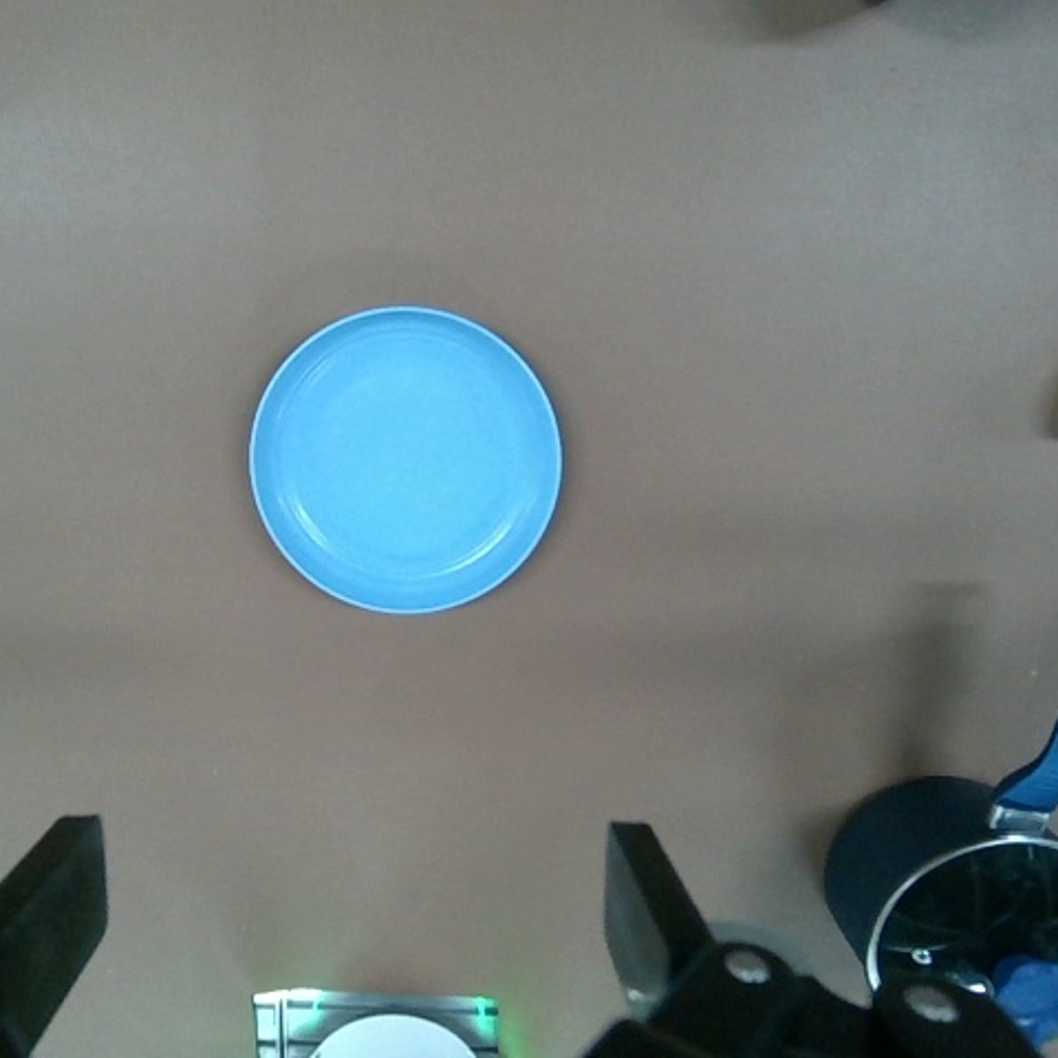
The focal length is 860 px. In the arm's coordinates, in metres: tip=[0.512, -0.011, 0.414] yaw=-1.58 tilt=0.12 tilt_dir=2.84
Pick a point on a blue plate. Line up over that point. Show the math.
Blue plate: at (406, 441)
Spot straight below the gripper: (419, 478)
Error right in the picture ≈ -0.008 m
Error up in the picture ≈ 0.024 m
Picture right, in the arm's axes = (cos(yaw), sin(yaw)) = (cos(-1.58), sin(-1.58)) = (-0.009, -1.000)
Picture up, in the arm's axes = (-sin(yaw), cos(yaw)) = (1.000, -0.009)
Move = error right × picture right + error up × picture up = -0.008 × (-0.009, -1.000) + 0.024 × (1.000, -0.009) = (0.024, 0.008) m
Goal = tip + move = (0.512, -0.011) + (0.024, 0.008) = (0.536, -0.003) m
Length of the move = √(0.024² + 0.008²) = 0.025 m
Lined up before moving (within 0.02 m)? 0.025 ≥ 0.02, so no
